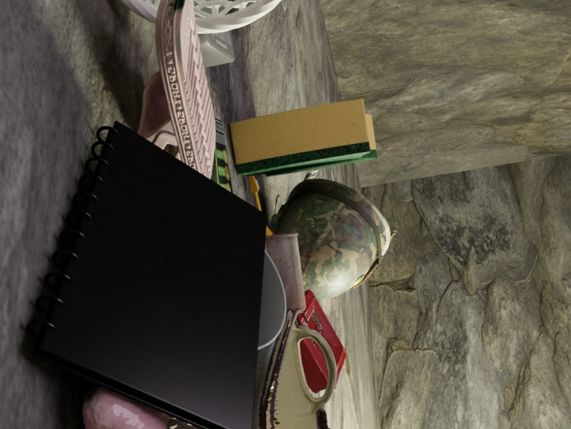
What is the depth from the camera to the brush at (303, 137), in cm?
108.1
